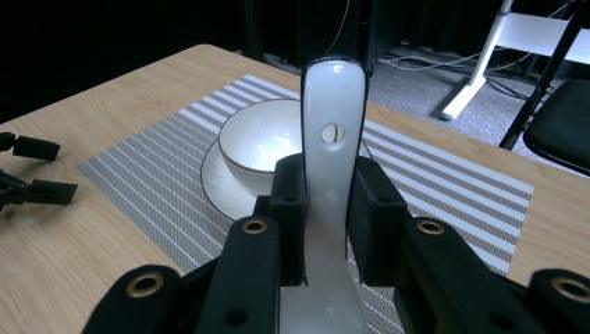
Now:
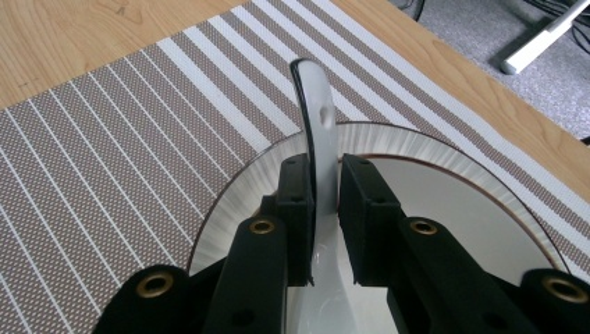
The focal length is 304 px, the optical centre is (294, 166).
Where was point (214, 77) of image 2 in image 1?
[208, 119]
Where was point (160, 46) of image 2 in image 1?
[181, 113]
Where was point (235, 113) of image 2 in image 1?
[220, 130]
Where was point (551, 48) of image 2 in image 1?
[477, 96]
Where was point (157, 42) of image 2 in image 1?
[179, 111]
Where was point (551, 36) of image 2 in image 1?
[473, 89]
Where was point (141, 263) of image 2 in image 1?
[182, 185]
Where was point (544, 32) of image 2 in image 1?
[466, 87]
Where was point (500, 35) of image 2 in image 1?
[434, 96]
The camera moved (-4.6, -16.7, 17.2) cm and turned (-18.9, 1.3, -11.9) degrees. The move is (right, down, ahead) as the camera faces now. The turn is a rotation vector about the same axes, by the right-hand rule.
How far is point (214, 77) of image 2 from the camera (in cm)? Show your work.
Same point in image 1: (208, 119)
Lens distortion: small
Corrected for the turn = (208, 119) rotated by (18.9, -1.3, 11.9) degrees = (214, -15)
Disparity in y = -15 - 77 = -92 px
Pixels from centre = -15 - 166 = -181 px
Depth = (focal length · move down - pixels from centre · move ahead) / disparity = (304 · (-16.7) - (-181) · 17.2) / (-92) = (-5076.8 - (-3113.2)) / (-92) = -1963.6 / (-92) = 21.3 cm
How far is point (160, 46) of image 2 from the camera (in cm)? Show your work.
Same point in image 1: (181, 113)
Lens distortion: small
Corrected for the turn = (181, 113) rotated by (18.9, -1.3, 11.9) degrees = (184, -29)
Disparity in y = -29 - 46 = -75 px
Pixels from centre = -29 - 166 = -195 px
Depth = (focal length · move down - pixels from centre · move ahead) / disparity = (304 · (-16.7) - (-195) · 17.2) / (-75) = (-5076.8 - (-3354)) / (-75) = -1722.8 / (-75) = 23.0 cm
